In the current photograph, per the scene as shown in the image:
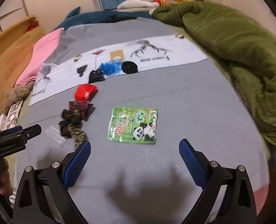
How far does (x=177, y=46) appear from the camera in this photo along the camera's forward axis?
1.525 feet

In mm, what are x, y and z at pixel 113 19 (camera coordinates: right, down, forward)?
(-230, -889, 793)

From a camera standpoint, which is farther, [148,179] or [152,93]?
[152,93]

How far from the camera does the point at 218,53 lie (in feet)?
1.155

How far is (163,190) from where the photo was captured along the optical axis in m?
0.187

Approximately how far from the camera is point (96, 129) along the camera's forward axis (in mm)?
281

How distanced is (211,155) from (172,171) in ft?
0.325

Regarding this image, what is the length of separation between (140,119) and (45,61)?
0.728m

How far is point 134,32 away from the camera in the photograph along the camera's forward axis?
0.620 m

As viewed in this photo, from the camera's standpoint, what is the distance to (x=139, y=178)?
20.7 centimetres

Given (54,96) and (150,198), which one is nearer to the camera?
(150,198)

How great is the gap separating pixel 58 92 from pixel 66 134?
0.232 m

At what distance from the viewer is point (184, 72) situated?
36.3cm

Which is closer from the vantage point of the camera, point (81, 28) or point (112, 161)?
point (112, 161)

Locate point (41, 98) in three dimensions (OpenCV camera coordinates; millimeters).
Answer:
(-449, -61, 385)

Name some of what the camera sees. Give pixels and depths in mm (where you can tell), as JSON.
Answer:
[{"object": "wooden headboard", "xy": [9, 50]}, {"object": "green blanket", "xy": [236, 54]}, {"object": "green panda snack bag", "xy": [133, 125], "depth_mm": 277}]

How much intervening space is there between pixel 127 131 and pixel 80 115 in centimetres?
14.2

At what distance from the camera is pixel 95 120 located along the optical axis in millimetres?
297
